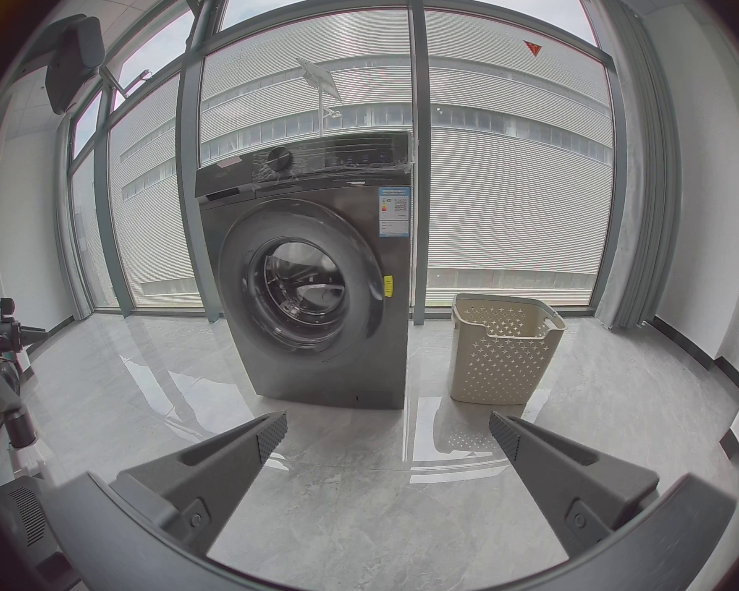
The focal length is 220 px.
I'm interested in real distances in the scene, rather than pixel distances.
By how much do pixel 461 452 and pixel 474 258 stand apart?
40.88 inches

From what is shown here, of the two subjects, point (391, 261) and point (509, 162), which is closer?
point (391, 261)

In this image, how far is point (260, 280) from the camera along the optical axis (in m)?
0.600

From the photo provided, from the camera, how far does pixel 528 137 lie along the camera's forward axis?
0.882 metres

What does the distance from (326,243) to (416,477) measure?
677 mm

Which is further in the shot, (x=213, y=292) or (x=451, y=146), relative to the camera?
(x=213, y=292)

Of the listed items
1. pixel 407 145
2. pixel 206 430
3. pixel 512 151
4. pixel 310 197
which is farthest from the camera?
pixel 512 151

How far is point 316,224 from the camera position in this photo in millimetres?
500

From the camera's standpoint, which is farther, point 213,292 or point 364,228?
point 213,292

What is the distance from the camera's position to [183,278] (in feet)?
4.928

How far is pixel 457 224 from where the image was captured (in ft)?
3.747

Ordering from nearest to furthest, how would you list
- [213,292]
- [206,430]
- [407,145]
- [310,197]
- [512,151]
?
[407,145], [310,197], [206,430], [512,151], [213,292]

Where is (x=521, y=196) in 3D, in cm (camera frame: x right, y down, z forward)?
(86.9, -58.4, 102.8)

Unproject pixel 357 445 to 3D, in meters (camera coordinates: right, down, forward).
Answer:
(-0.043, 0.471, 0.598)

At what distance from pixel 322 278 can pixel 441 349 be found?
73.4cm

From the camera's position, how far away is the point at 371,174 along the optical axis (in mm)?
434

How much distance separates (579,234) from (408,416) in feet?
5.141

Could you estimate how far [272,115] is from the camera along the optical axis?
1015 millimetres

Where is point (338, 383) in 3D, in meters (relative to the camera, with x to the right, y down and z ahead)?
(-0.105, 0.286, 0.682)

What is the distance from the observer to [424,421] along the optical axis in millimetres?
662

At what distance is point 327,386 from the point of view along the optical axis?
27.43 inches

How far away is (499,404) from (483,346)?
0.295 m

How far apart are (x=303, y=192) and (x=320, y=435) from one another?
718 millimetres
